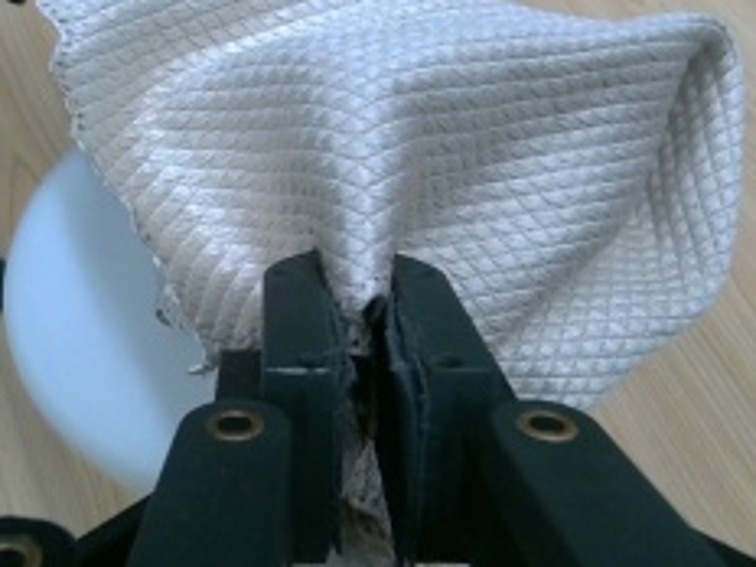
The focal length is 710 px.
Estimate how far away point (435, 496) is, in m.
0.079
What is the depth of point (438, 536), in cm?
7.9
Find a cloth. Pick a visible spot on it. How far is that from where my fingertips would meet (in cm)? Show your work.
Where the fingertips would meet: pixel (340, 321), depth ≈ 11.2 cm
Cloth: pixel (356, 112), depth ≈ 9.7 cm
Ahead = object depth − fingertip depth = 9.7 − 11.2 = -1.5 cm
Right of the fingertips ≈ 0.1 cm
Down from the fingertips ≈ -3.0 cm
Distance = √(ahead² + right² + down²) = √((-1.5)² + 0.1² + (-3.0)²) = 3.4 cm
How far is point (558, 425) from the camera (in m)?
0.071
